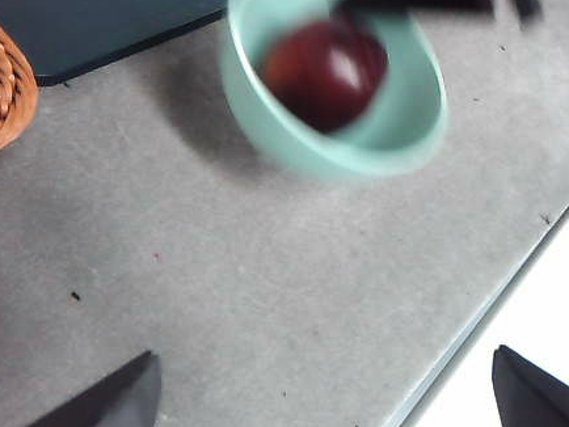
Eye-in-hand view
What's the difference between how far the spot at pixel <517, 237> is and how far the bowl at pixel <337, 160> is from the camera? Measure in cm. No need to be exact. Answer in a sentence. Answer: The spot at pixel <517, 237> is farther by 11 cm.
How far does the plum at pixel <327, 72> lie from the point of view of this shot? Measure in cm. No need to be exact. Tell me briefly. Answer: 30 cm.
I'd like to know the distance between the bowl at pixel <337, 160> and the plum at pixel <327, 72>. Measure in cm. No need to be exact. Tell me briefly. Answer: Around 5 cm.
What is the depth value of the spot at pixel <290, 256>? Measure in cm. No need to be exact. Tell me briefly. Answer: Estimated at 34 cm.
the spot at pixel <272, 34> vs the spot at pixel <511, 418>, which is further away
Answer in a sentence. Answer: The spot at pixel <272, 34> is deeper.
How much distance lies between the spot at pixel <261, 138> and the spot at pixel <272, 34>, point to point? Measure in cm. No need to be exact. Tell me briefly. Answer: Estimated: 7 cm.
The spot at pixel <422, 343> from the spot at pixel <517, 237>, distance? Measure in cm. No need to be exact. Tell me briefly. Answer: Somewhere around 12 cm.
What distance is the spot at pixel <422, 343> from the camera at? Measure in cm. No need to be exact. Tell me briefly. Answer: Approximately 35 cm.
